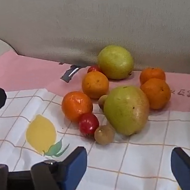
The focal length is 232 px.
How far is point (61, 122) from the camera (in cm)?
35.5
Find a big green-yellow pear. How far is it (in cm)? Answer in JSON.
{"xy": [126, 109], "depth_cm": 30.8}
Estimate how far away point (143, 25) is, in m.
0.44
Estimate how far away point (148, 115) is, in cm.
32.2
